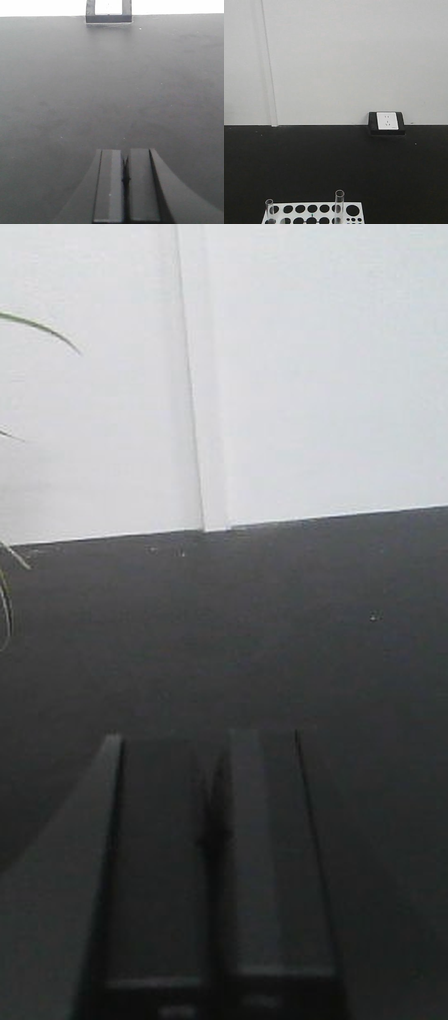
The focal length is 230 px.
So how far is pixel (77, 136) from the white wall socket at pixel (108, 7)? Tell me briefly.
About 543 mm.
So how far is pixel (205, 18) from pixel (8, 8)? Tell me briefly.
About 661 mm.
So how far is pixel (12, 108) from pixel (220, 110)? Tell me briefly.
About 333 mm.
